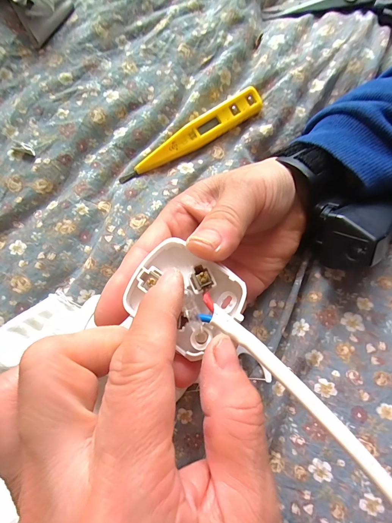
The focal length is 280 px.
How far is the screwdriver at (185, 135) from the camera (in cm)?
21.1
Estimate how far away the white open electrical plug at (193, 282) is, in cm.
12.8
